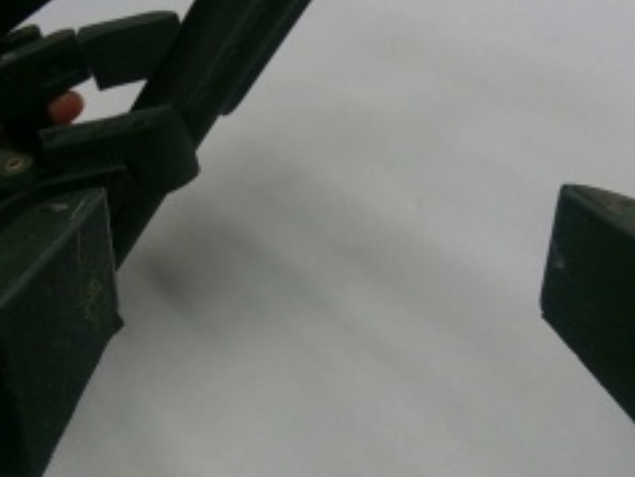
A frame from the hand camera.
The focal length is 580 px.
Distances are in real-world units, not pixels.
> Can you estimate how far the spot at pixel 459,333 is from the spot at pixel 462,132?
Approx. 0.106 meters
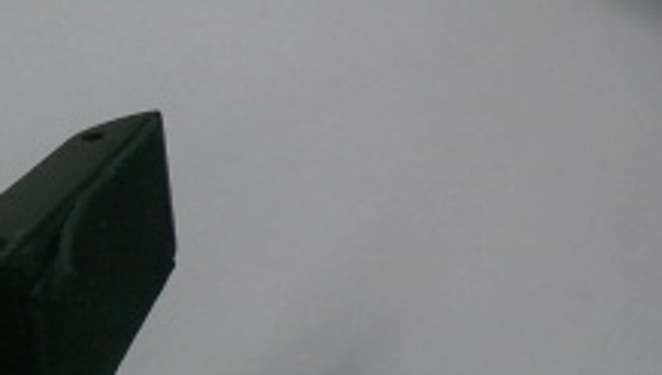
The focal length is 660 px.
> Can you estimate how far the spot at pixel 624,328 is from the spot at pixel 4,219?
Approx. 0.177 meters
